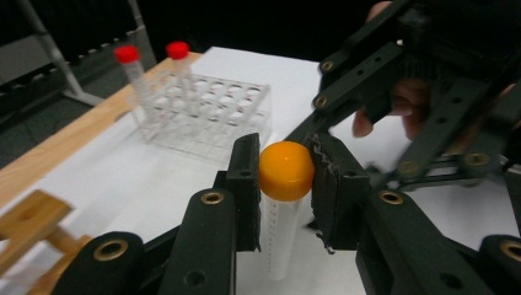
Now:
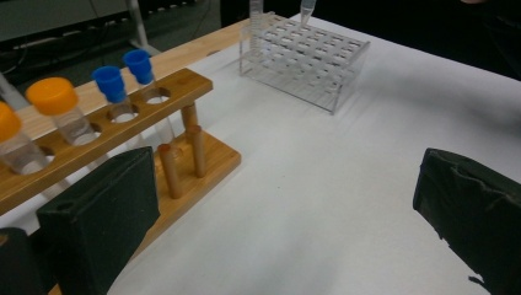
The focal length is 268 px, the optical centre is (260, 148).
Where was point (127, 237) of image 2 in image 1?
on the gripper
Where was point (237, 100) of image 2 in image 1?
[143, 177]
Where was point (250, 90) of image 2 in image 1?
[158, 160]
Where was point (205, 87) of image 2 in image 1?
[61, 213]
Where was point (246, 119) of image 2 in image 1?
[153, 202]
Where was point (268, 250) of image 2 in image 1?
out of view
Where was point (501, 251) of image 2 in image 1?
on the gripper
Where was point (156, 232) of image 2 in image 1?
out of view
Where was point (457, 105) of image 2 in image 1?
[377, 122]
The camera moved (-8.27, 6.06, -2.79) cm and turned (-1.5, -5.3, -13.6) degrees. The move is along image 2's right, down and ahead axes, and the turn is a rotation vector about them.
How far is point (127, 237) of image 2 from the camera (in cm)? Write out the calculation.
Match in image 1: it moves with the camera, so can't triangulate
Depth by eye: about 7.1 cm
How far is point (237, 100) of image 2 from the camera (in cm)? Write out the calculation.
Match in image 1: (143, 177)
Lens distortion: small
With the camera's turn undone = (143, 177) rotated by (1.5, 5.3, 13.6) degrees = (169, 145)
Disparity in x = 169 - 237 = -68 px
Pixels from centre = 169 - 260 = -91 px
Depth = (focal length * move right - pixels from centre * move ahead) / disparity = (268 * (-8.27) - (-91) * (-2.79)) / (-68) = (-2216.36 - 253.89) / (-68) = -2470.25 / (-68) = 36.3 cm
